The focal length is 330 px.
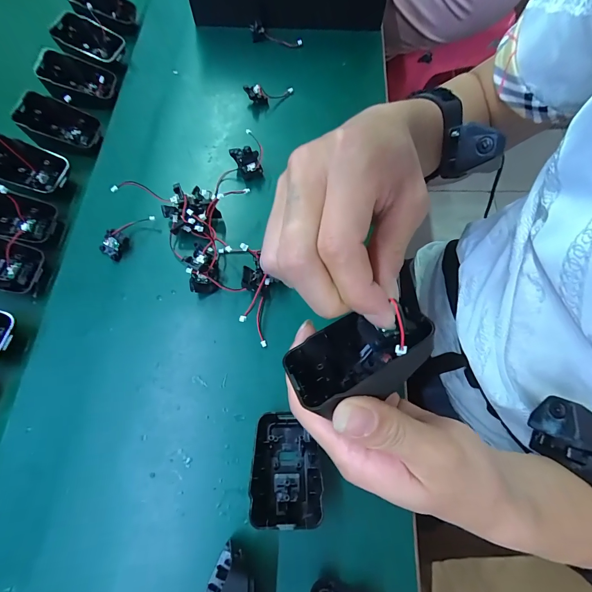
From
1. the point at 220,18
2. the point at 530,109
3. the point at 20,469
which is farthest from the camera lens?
the point at 220,18

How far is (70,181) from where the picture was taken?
0.335m

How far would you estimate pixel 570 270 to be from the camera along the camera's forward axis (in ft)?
0.764

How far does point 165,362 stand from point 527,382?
0.306 meters

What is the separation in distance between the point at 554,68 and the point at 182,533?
1.347ft

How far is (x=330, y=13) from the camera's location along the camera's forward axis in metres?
0.509

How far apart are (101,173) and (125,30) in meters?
0.233

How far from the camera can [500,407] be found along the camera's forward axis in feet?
0.963

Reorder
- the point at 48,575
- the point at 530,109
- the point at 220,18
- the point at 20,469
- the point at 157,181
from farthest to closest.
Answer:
the point at 220,18, the point at 157,181, the point at 530,109, the point at 20,469, the point at 48,575

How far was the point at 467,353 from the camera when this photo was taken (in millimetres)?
310

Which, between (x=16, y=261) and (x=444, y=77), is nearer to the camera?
(x=16, y=261)

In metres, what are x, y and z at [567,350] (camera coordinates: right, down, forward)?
(0.217, 0.044, 0.263)

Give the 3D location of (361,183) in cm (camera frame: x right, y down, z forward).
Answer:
(2.6, -4.5, 13.1)

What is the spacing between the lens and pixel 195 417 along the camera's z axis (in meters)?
0.243

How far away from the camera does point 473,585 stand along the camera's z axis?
24.9 cm

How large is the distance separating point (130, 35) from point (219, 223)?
1.077 ft

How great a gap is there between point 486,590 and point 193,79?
56.0cm

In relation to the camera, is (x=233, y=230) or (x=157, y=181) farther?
(x=157, y=181)

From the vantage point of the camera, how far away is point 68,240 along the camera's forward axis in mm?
313

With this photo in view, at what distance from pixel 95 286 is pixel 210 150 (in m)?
0.174

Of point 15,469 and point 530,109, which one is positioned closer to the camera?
point 15,469

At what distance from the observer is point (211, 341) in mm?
264

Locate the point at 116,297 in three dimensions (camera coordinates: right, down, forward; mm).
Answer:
(-154, 2, 279)
